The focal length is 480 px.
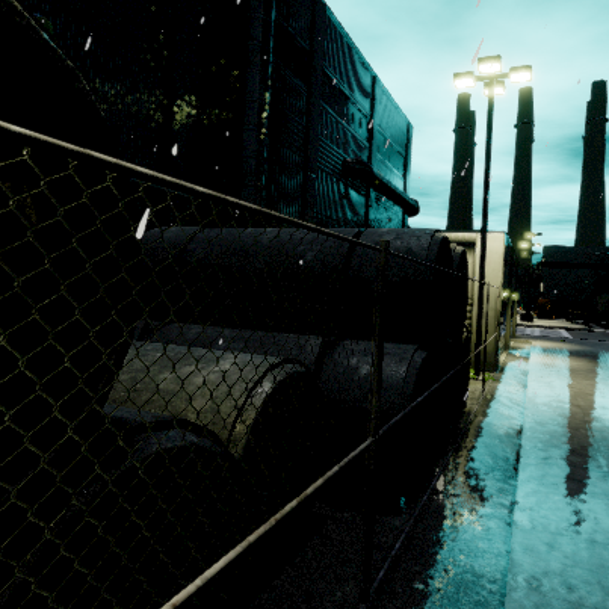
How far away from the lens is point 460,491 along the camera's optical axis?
21.5 feet

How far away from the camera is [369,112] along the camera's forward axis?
2700cm

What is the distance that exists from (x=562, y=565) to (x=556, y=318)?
243ft

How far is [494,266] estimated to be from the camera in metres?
16.8

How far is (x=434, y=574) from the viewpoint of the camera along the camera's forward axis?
464 cm

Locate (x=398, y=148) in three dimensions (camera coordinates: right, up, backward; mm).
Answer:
(6607, 10851, -32552)

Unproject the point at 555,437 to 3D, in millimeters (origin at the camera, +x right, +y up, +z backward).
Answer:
(4708, -2457, -8702)

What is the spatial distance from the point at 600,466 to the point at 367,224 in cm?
2132

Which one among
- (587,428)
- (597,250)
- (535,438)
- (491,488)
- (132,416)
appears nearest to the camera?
(132,416)

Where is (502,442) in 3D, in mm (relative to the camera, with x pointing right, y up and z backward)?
(3869, -2636, -9137)

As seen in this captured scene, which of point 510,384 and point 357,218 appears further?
point 357,218

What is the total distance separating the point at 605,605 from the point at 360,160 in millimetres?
22404

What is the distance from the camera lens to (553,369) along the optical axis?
17.3 meters

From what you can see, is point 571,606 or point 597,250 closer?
point 571,606

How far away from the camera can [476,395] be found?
12.9 m

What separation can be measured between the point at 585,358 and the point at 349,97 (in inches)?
672

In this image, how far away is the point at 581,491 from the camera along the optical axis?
6.26m

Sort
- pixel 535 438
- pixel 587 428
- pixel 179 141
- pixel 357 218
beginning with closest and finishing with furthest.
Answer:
pixel 535 438, pixel 587 428, pixel 179 141, pixel 357 218

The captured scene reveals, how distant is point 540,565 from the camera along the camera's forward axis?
14.9 ft

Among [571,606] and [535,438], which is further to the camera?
[535,438]

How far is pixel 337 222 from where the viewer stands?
2388cm

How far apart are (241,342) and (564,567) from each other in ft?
15.9

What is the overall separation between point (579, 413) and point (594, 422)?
775mm
